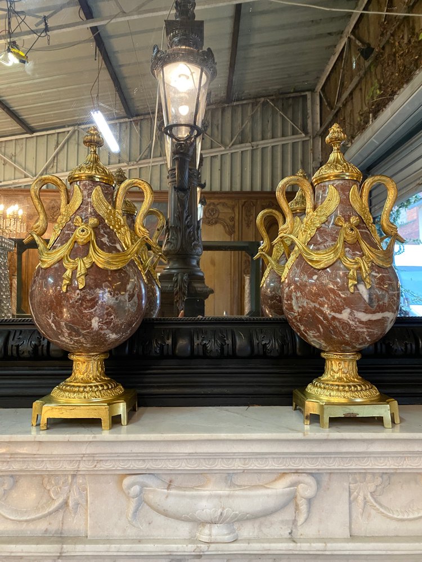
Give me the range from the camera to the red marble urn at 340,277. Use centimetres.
81.2 centimeters
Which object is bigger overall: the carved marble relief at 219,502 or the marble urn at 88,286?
the marble urn
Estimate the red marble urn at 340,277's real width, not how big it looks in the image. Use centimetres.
21.4 centimeters
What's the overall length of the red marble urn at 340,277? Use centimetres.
54.2 centimeters
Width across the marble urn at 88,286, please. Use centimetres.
20.8 centimeters
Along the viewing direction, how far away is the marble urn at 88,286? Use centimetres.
80.2 centimeters
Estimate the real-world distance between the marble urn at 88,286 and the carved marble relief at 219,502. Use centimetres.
45.5 centimeters
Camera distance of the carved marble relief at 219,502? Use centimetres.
82.3 centimeters
